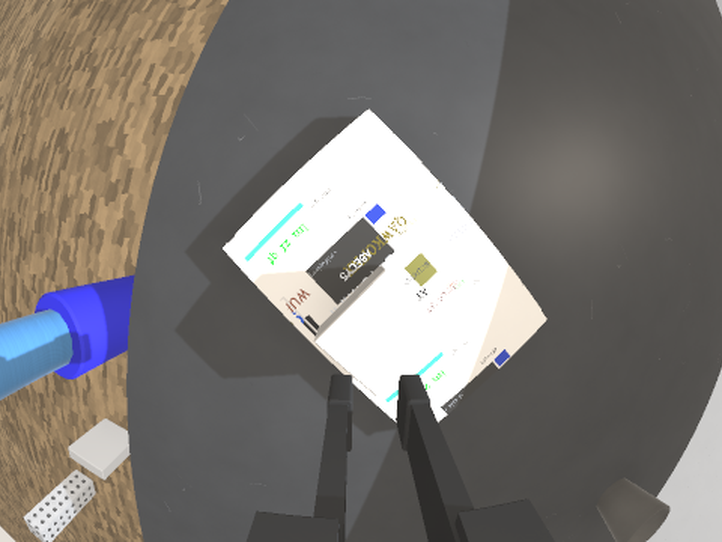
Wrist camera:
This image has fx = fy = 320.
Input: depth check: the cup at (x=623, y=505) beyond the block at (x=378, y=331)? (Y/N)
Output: Y.
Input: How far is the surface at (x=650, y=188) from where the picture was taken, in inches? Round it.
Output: About 9 in.
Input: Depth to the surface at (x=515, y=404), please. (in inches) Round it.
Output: About 10 in.
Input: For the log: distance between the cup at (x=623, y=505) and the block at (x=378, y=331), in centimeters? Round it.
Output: About 40 cm.
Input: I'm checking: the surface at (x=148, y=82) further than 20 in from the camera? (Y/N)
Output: Y.
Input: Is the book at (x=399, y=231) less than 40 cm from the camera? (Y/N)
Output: Y.
